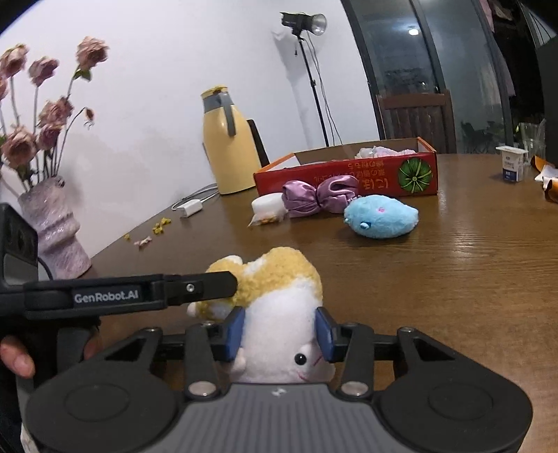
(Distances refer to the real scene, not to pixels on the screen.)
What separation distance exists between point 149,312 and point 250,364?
0.21 metres

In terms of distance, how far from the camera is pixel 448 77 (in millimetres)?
1365

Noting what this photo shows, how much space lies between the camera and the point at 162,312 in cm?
26.7

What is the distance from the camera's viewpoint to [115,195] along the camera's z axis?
26.22 inches

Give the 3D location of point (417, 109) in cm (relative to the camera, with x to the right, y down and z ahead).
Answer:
(70.6, -73.3, 104.5)

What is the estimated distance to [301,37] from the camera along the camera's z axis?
144.7 centimetres

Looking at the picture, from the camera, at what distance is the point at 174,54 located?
0.79 metres

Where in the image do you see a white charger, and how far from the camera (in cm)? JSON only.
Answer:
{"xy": [190, 208], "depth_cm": 61.7}

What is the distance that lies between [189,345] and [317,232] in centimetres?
28.7

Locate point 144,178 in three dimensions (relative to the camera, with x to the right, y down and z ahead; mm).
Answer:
(-456, -247, 758)

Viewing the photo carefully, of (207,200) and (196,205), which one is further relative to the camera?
(207,200)

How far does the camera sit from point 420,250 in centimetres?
24.6

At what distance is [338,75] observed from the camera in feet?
5.37

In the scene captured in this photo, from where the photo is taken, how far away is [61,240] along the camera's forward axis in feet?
1.37

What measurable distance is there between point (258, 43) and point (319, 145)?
97.5 centimetres

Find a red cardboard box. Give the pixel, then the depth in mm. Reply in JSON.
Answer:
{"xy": [351, 170], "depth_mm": 396}

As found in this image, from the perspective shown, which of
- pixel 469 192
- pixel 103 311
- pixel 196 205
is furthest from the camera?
pixel 196 205

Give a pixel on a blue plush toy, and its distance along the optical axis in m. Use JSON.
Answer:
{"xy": [379, 216], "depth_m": 0.269}

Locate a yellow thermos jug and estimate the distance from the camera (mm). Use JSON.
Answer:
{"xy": [228, 146], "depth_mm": 649}

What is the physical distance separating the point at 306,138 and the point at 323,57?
0.72 m
